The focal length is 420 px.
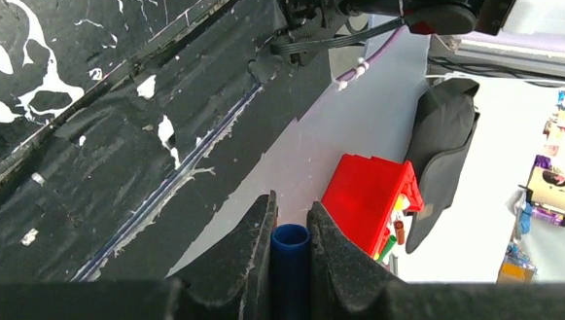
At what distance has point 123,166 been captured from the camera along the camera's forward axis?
0.774 ft

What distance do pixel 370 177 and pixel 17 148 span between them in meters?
0.343

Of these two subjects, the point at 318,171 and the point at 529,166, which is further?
the point at 529,166

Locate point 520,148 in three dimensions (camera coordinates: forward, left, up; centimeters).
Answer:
(263.5, -153.4, 7.5)

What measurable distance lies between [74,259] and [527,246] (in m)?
2.619

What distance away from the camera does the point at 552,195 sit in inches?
94.59

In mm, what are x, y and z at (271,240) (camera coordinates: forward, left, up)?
(111, 3, -21)

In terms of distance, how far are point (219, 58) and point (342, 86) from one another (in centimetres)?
18.4

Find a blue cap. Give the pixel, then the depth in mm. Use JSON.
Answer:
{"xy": [289, 290], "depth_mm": 111}

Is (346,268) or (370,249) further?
(370,249)

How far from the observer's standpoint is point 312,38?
344mm

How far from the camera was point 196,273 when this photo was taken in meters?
0.083

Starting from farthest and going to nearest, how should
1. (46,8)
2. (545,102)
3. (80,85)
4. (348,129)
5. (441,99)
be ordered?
(545,102), (441,99), (348,129), (80,85), (46,8)

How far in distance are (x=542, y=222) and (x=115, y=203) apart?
279.1 centimetres

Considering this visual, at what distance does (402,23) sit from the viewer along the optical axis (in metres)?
0.345

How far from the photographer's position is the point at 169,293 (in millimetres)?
39

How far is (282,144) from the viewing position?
0.364 metres

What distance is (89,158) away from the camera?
0.217m
